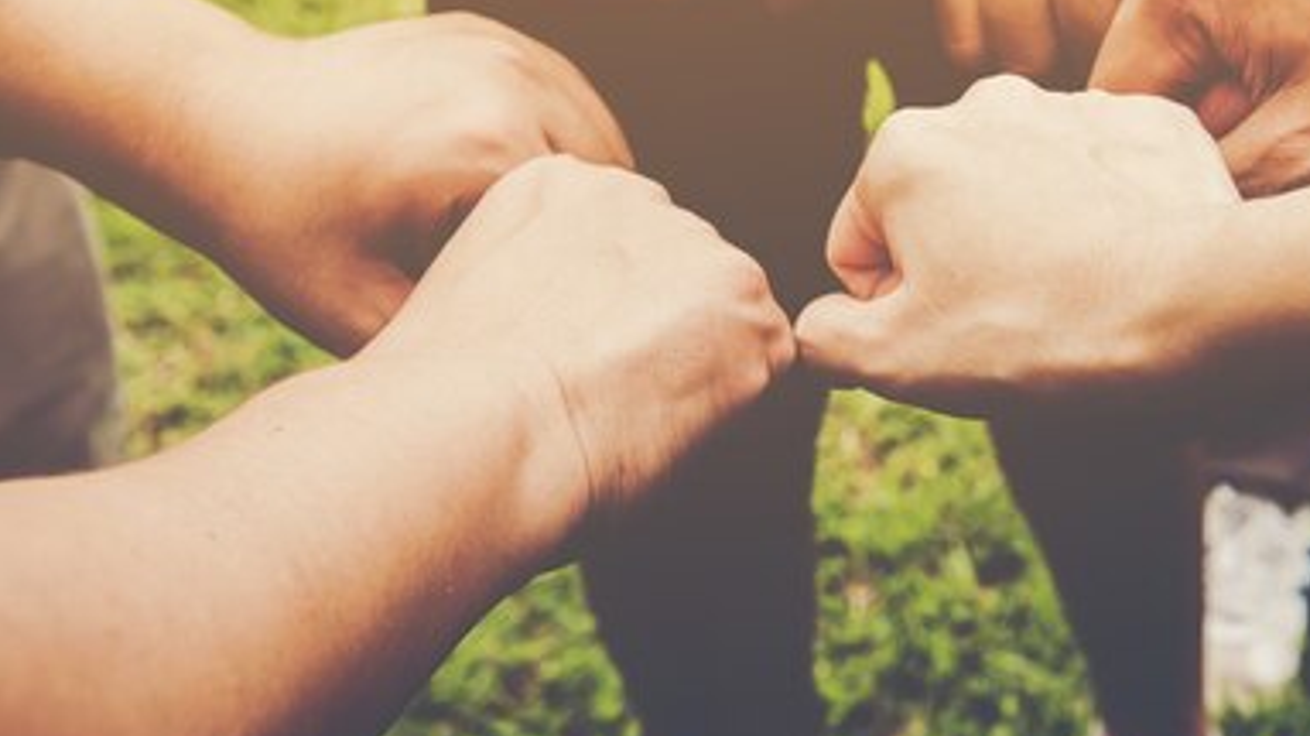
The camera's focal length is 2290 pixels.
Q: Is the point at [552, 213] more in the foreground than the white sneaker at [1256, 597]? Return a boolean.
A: true
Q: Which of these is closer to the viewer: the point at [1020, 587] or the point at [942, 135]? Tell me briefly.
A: Should be the point at [942, 135].
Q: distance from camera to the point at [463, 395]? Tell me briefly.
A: 104.7 centimetres, roughly.
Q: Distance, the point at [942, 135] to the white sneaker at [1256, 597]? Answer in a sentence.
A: That's roughly 86.9 centimetres.
